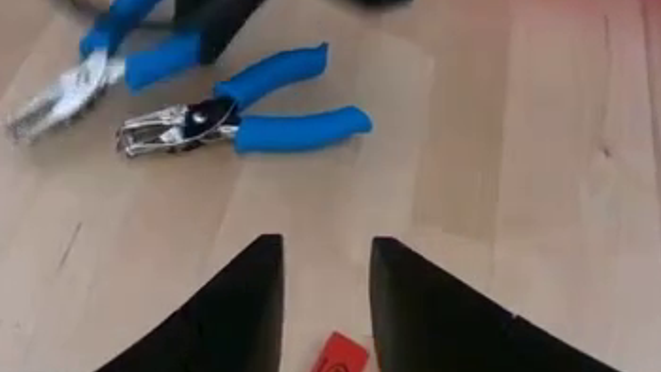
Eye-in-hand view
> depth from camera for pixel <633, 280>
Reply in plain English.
The distance from the camera to pixel <633, 280> comes out to 34.9cm.
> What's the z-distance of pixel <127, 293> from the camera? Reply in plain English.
The image puts pixel <127, 293> at a depth of 28.5cm.
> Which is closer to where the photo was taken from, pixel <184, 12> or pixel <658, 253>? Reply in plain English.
Comparing pixel <184, 12> with pixel <658, 253>, the nearer to the camera is pixel <184, 12>.
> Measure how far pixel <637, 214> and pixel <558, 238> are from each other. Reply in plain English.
The direct distance between pixel <637, 214> and pixel <558, 238> works out to 5.7cm.
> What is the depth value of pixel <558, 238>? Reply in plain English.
The camera sees pixel <558, 238> at a depth of 35.3cm.
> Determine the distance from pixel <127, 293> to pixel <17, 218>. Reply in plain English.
The distance from pixel <127, 293> to pixel <17, 218> is 6.9cm.
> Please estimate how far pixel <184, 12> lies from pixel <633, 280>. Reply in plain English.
Pixel <633, 280> lies at a distance from pixel <184, 12> of about 27.9cm.
